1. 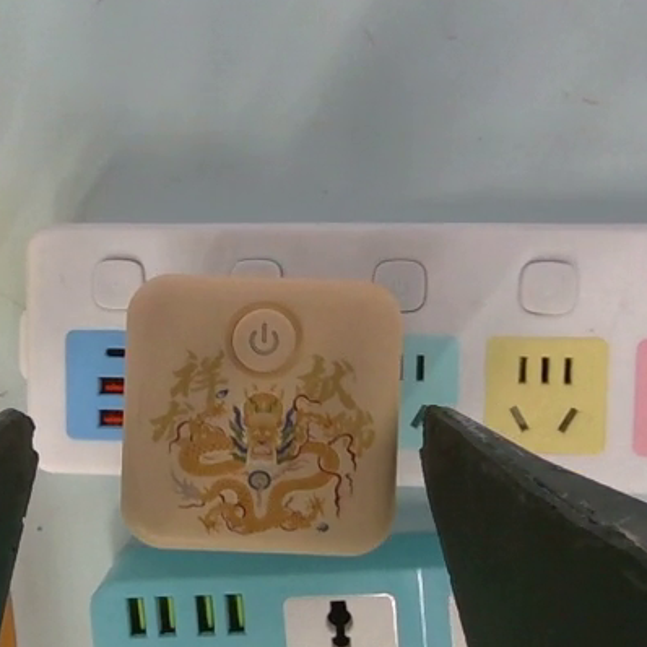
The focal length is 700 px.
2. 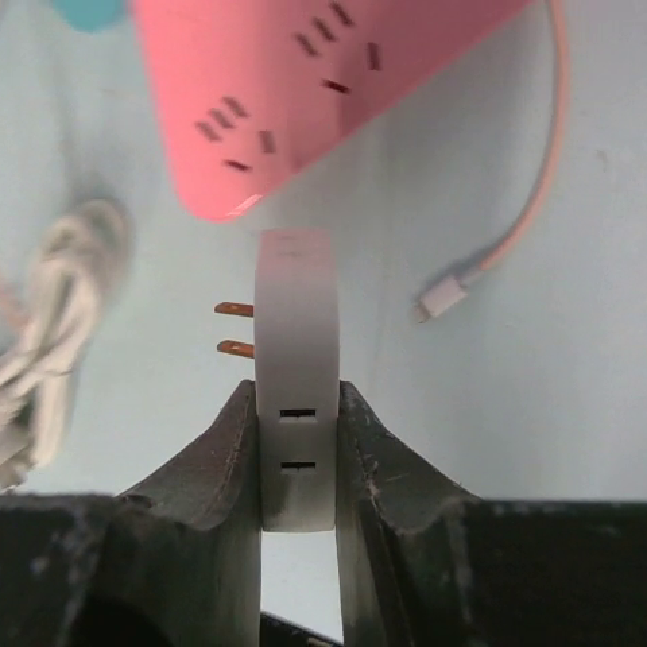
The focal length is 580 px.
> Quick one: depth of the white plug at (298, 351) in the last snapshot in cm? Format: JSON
{"estimate_cm": 11.3}
